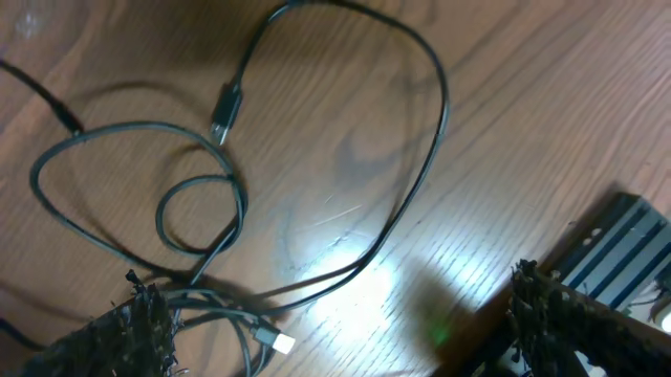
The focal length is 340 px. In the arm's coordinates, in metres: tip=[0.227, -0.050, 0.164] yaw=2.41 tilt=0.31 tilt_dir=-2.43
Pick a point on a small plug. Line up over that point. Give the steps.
Small plug: pixel (226, 109)
Spot straight below the gripper: (324, 204)
Offset right in the image ≈ -0.072 m
Offset up in the image ≈ 0.073 m
Image right, in the arm's axes = (cos(yaw), sin(yaw)) = (cos(2.41), sin(2.41)) = (-0.744, 0.668)
Image up, in the arm's axes = (-sin(yaw), cos(yaw)) = (-0.668, -0.744)
Move = offset right * image right + offset up * image up = -0.072 * (-0.744, 0.668) + 0.073 * (-0.668, -0.744) = (0.005, -0.102) m
New position = tip + move = (0.227, -0.050) + (0.005, -0.102) = (0.232, -0.152) m
Distance to move = sqrt(0.005^2 + (-0.102)^2) = 0.102 m
Already lined up (within 0.02 m)? 0.102 >= 0.02, so no
